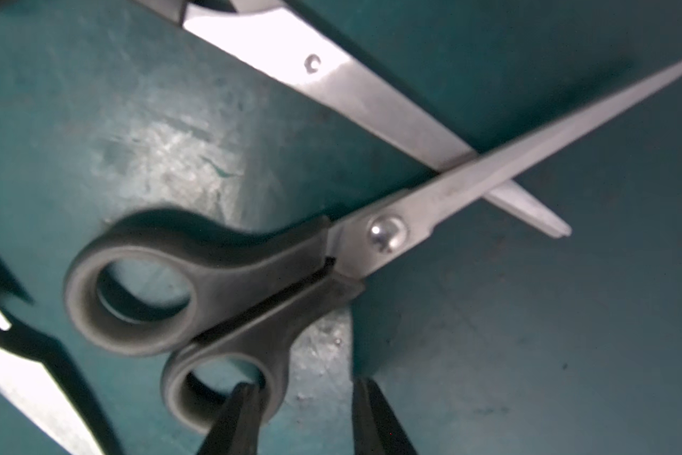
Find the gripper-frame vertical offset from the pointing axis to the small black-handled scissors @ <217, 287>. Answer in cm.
Move the gripper 3.3 cm up.
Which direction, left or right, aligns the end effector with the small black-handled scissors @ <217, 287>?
For the small black-handled scissors @ <217, 287>, it's left.
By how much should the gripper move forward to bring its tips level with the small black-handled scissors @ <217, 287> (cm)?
Around 0.6 cm forward.
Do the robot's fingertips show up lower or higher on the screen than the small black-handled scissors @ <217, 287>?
In the camera image, the robot's fingertips appear lower than the small black-handled scissors @ <217, 287>.
